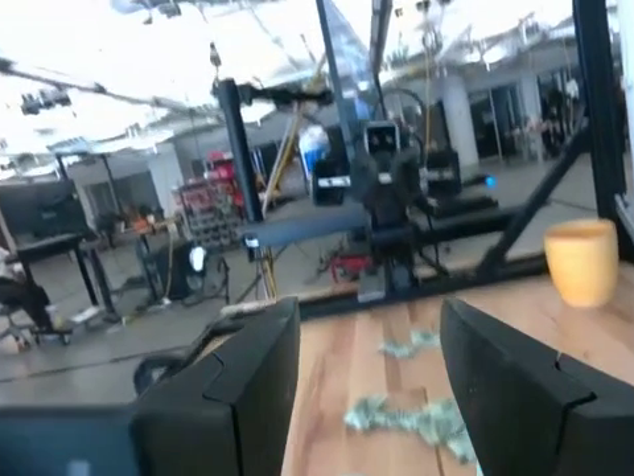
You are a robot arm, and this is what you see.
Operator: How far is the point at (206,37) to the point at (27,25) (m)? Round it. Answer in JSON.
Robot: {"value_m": 1.3}
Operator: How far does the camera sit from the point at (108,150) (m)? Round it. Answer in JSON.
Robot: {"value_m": 3.6}
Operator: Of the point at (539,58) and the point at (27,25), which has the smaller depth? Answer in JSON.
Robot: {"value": "point at (539,58)"}
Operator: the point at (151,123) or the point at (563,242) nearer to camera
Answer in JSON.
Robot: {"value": "point at (563,242)"}
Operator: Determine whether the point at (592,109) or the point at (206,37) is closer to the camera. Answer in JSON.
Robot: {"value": "point at (592,109)"}
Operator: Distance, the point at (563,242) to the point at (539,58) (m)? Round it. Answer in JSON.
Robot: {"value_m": 2.8}
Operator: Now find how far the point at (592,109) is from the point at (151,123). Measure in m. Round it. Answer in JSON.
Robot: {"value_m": 3.4}
